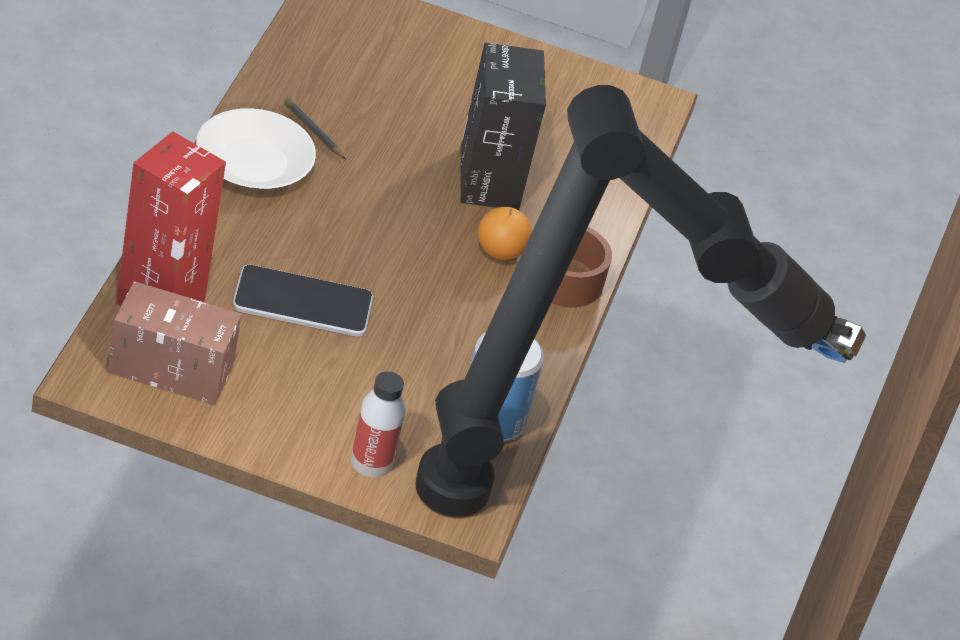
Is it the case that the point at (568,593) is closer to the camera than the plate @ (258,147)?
no
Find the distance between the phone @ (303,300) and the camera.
The depth is 3.12 m.
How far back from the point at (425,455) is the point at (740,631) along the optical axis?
About 1.21 m further away.
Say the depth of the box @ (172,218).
It's 2.95 m away.
